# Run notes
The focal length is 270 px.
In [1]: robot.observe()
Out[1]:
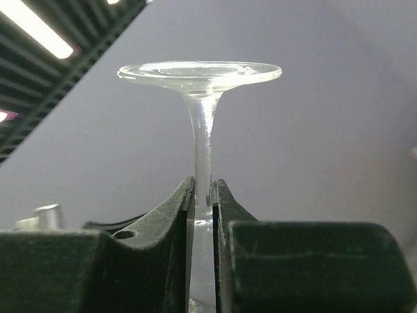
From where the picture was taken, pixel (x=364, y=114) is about 64.9 centimeters away.
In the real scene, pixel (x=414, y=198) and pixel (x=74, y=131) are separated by 85.0 centimeters, point to point.
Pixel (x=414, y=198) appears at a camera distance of 67.5 centimeters.
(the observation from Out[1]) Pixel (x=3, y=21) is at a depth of 205.4 centimeters.
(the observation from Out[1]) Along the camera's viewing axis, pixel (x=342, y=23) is 62.6 centimeters out.
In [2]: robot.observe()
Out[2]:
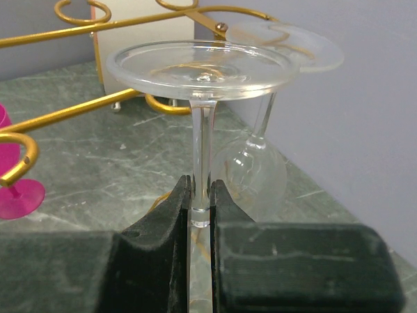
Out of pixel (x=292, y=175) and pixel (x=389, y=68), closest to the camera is pixel (x=389, y=68).
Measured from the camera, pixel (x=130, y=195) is 47.3 centimeters away.
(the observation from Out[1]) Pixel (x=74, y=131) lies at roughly 64.1 centimeters from the camera.
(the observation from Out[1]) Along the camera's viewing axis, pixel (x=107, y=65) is 63.2 centimeters out.
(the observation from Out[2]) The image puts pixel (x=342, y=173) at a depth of 49.1 centimeters.
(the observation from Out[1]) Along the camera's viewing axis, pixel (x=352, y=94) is 64.3 centimeters out.
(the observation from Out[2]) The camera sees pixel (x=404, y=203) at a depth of 42.1 centimeters.
